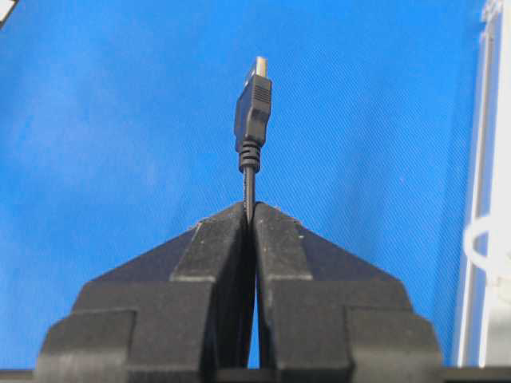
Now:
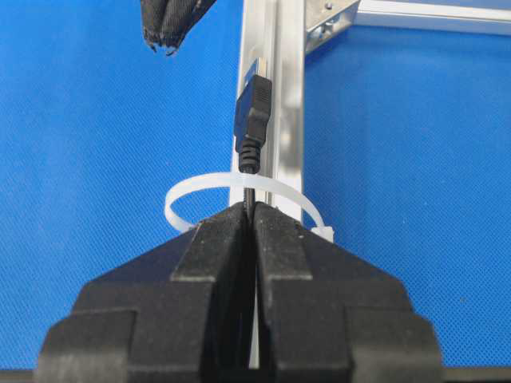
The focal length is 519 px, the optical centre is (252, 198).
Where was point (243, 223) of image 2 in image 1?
on the gripper
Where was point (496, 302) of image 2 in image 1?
out of view
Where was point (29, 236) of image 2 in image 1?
hidden
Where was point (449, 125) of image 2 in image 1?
out of view
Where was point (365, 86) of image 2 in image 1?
out of view
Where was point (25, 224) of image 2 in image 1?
hidden
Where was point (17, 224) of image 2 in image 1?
hidden
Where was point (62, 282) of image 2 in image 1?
hidden
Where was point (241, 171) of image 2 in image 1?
moved
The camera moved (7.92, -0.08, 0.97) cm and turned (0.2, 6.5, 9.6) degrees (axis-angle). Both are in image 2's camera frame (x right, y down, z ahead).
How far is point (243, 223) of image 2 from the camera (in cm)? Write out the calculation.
Match in image 1: it moves with the camera, so can't triangulate
Estimated depth ≈ 13.8 cm
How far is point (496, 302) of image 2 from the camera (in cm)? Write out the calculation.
Match in image 1: out of view, so can't triangulate
Estimated depth ≈ 21.3 cm
